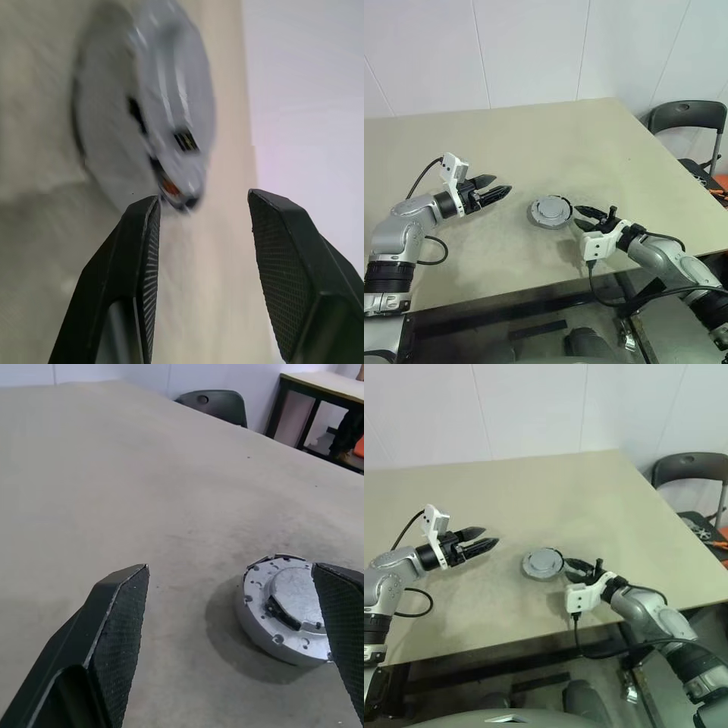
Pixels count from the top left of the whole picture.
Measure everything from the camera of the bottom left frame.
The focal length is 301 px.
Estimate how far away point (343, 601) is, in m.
0.083
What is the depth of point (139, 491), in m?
0.332
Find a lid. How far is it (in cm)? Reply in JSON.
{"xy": [297, 595], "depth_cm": 19.9}
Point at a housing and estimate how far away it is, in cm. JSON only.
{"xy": [266, 626], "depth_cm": 18.9}
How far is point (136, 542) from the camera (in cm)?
26.6
